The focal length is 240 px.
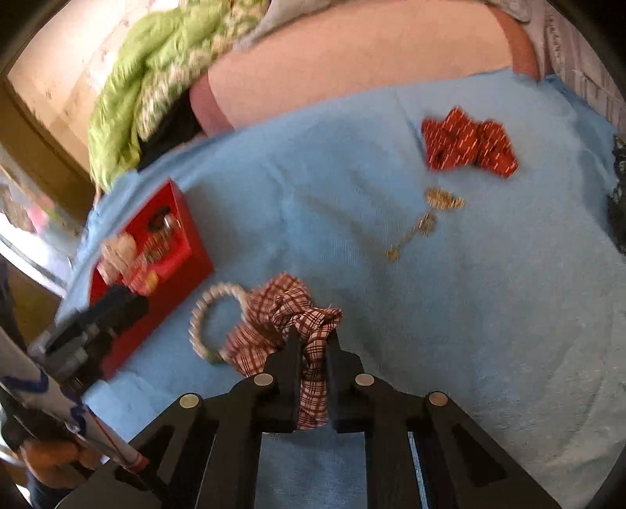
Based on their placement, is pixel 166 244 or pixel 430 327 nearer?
pixel 430 327

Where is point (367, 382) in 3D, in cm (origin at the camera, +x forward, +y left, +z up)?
(7.6, -2.1, -3.9)

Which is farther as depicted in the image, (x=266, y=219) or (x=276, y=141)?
(x=276, y=141)

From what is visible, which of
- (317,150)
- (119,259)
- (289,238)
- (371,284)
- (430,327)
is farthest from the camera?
(119,259)

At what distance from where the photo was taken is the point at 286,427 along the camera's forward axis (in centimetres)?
6.6

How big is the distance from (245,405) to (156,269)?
0.27 m

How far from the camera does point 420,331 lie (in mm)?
128

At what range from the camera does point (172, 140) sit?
50.3cm

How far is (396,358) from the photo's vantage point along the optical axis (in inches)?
4.97

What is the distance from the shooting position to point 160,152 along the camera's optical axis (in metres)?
0.51

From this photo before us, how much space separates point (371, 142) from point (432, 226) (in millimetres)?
133

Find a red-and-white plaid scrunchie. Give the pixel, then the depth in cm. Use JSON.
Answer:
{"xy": [273, 320], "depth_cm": 14.5}

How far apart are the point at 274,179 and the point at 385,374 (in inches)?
9.03

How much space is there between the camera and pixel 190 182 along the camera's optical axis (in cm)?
36.9

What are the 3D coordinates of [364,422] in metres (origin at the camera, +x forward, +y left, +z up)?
(0.064, -0.018, -0.048)

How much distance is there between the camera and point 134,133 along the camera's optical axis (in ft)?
1.57

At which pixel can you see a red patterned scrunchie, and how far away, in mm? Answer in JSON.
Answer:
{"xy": [469, 144], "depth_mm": 142}

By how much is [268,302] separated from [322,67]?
1.408 ft

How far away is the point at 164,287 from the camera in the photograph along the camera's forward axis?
199 mm
